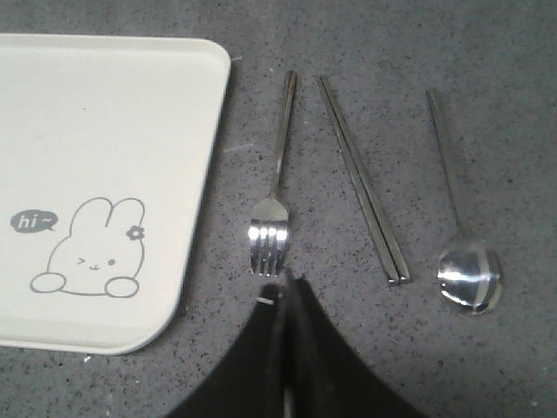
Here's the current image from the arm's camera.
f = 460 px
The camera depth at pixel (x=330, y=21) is 16 inches.
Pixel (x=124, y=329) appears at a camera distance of 11 inches.
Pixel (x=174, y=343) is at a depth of 10 inches.
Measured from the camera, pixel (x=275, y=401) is 3 inches away.
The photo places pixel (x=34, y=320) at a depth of 11 inches.
